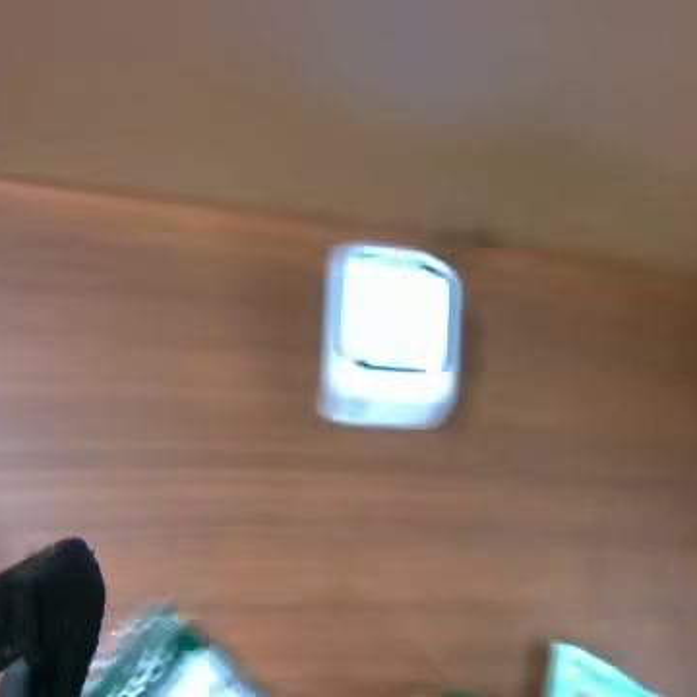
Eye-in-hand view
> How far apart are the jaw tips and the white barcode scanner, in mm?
The distance separating the white barcode scanner from the fingertips is 374mm.
